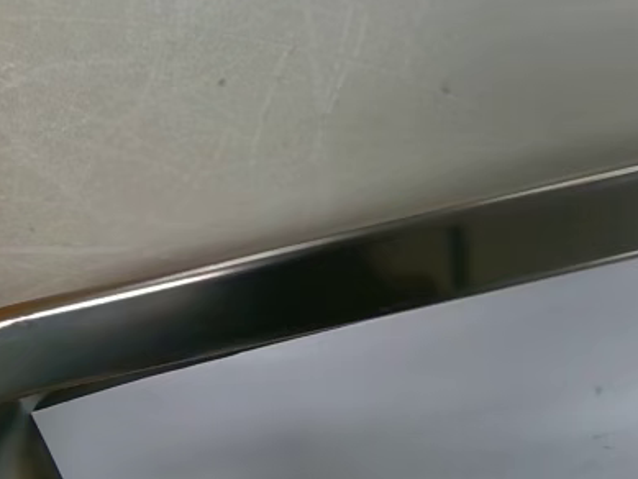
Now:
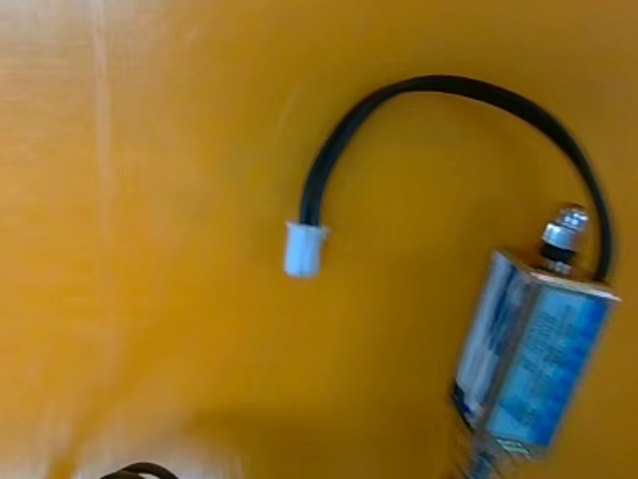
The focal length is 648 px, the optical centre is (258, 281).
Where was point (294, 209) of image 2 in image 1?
out of view
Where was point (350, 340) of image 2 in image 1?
out of view
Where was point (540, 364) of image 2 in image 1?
out of view
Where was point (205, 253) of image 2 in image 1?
out of view
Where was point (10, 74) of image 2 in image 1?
out of view
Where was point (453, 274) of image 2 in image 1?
out of view
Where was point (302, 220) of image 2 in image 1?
out of view
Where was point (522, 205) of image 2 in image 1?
out of view
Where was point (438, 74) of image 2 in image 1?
out of view
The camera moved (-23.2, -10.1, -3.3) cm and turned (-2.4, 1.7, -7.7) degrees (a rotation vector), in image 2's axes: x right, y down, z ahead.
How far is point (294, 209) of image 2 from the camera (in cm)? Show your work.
Match in image 1: out of view, so can't triangulate
Depth ~ 10.7 cm
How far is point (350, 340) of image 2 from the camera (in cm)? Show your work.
Match in image 1: out of view, so can't triangulate
Depth ~ 11.5 cm
